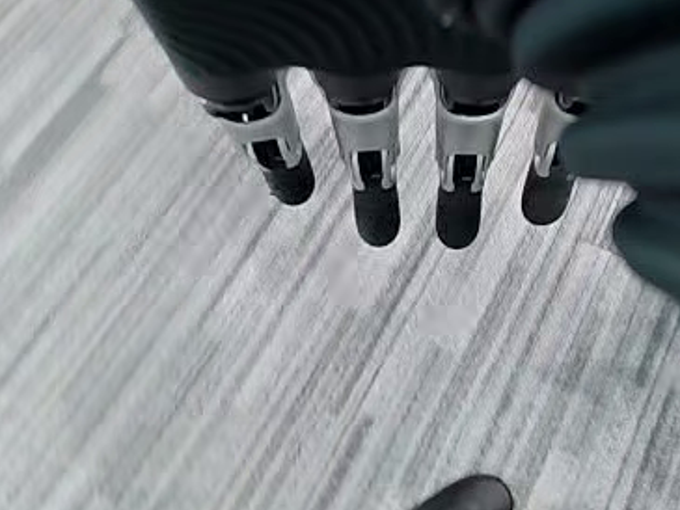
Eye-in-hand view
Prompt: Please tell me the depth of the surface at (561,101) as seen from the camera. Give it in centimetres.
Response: 8.6 centimetres

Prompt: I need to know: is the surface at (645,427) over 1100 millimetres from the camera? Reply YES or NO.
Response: NO

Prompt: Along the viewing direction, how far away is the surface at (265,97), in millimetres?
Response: 113 millimetres

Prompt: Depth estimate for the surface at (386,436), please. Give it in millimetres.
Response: 517 millimetres

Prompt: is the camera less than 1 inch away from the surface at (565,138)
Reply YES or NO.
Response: NO

